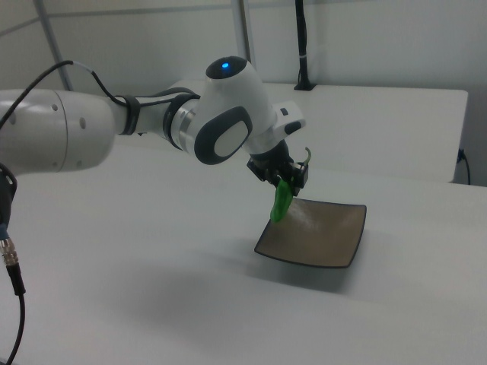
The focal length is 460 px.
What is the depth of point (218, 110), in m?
0.74
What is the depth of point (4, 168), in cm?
53.0
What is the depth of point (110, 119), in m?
0.63
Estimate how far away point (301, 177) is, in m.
0.92
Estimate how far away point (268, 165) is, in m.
0.89
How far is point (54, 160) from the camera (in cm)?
58.8
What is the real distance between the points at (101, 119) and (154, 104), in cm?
19.3
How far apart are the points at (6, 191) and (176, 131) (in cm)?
31.3
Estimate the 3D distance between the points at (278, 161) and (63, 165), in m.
0.42
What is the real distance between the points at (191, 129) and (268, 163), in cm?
20.0
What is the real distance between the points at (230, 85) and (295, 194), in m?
0.34
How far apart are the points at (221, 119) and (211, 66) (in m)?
0.09
